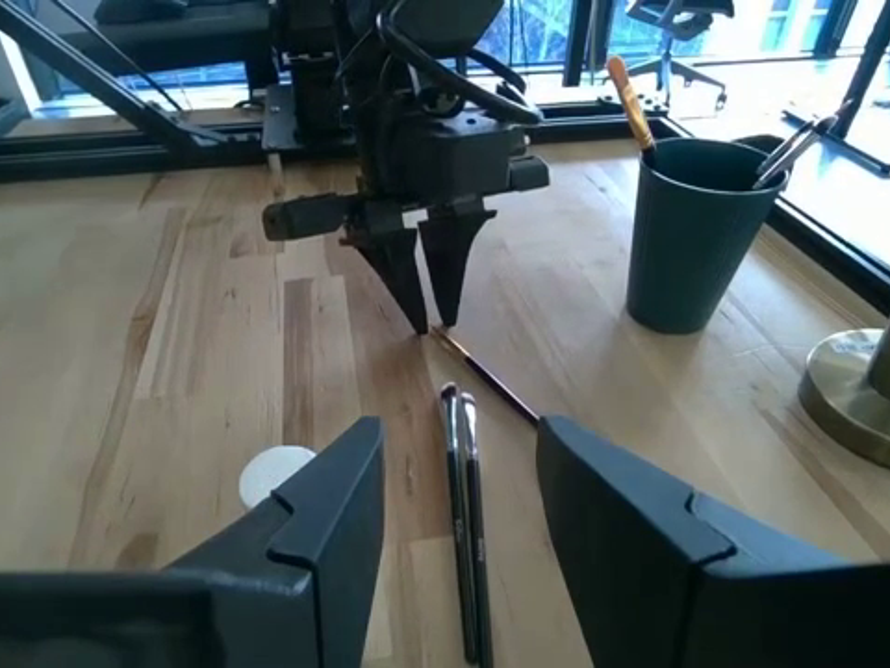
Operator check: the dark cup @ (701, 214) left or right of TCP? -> right
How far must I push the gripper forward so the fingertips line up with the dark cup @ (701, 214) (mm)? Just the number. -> 238
